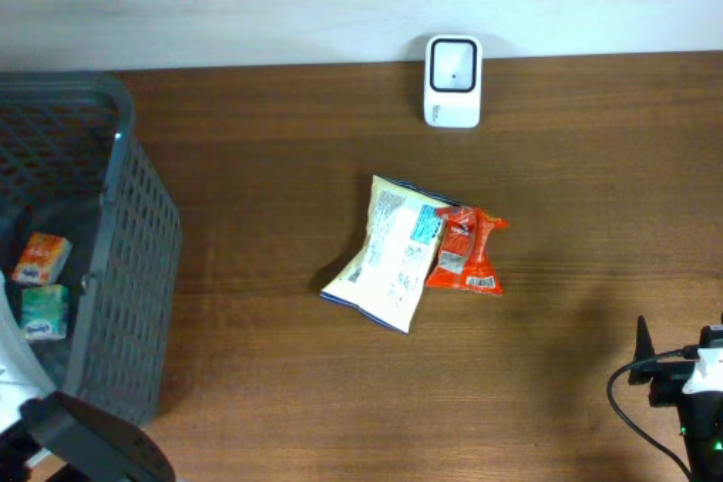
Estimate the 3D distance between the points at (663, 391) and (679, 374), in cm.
2.8
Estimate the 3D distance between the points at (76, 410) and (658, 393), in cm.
55.8
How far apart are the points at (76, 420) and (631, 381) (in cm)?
56.4
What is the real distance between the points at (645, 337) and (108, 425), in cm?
54.6
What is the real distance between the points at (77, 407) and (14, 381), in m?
0.047
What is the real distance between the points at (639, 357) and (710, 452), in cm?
12.8
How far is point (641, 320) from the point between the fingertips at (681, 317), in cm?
5.1
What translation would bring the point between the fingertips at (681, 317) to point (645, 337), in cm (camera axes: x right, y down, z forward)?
-5.3, 2.0, -3.4
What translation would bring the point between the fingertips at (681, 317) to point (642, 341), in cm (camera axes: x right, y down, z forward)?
-5.8, 2.4, -4.0
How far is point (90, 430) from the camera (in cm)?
42.2
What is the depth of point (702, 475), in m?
0.657
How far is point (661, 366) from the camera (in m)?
0.709
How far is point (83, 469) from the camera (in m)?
0.430
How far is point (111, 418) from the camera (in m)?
0.467
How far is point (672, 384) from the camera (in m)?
0.699
